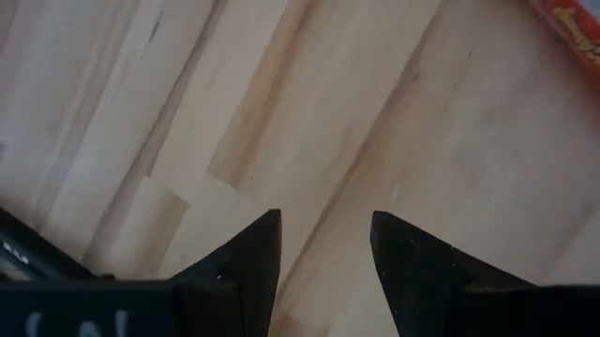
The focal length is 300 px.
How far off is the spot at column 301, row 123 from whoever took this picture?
21.0 centimeters

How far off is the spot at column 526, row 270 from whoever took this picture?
18.5 centimeters

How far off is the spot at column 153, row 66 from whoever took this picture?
23.2 centimeters

